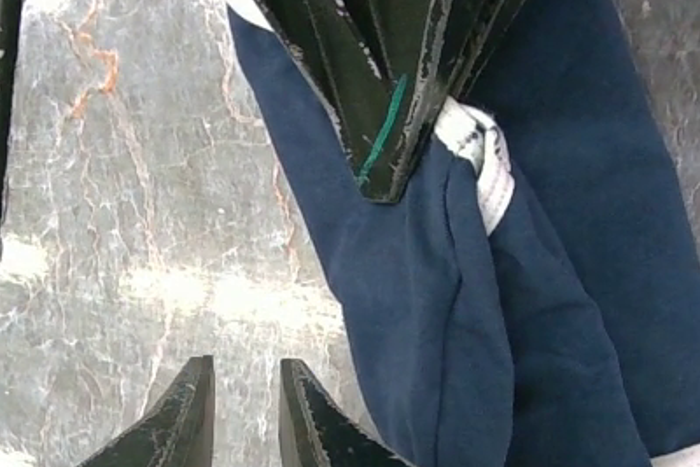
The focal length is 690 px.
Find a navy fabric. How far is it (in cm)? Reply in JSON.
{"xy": [517, 352], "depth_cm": 16.5}
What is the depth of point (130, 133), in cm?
23.1
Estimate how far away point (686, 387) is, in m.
0.170
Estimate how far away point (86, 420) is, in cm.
24.8
